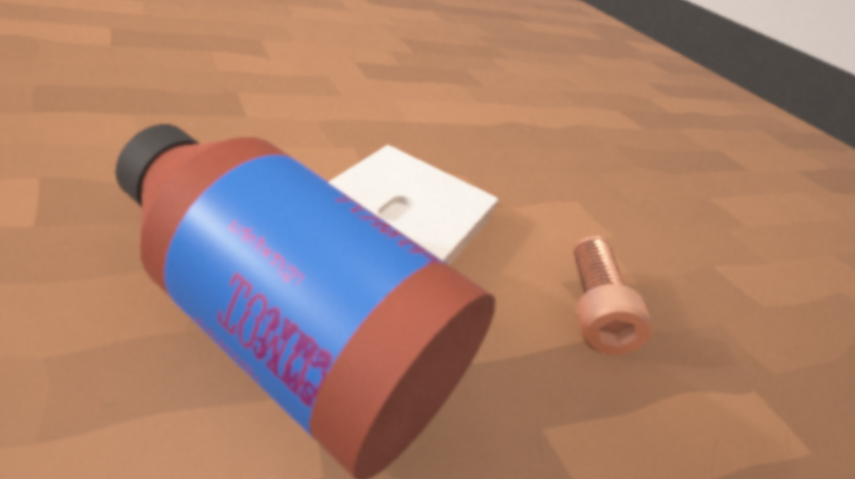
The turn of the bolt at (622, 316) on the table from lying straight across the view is 87°.
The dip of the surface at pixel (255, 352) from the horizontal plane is 87°.
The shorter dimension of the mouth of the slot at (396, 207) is 0.011 metres.
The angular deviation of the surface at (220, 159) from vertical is 75°.
